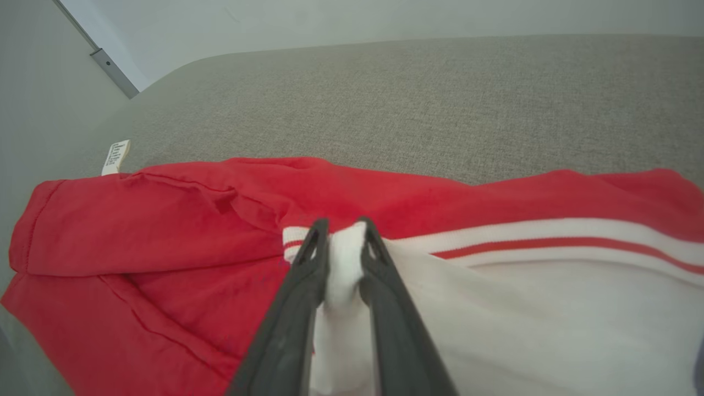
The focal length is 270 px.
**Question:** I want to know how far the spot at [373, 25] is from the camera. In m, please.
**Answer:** 0.456m

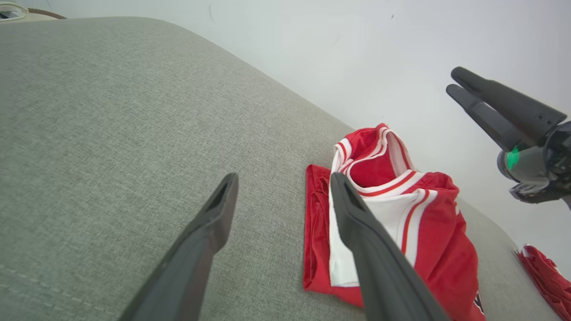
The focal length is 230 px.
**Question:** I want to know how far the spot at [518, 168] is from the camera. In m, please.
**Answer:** 0.176m

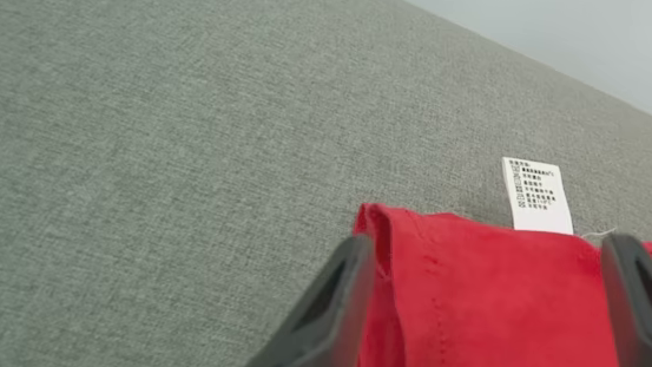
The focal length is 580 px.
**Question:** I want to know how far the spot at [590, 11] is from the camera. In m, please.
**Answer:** 0.543m

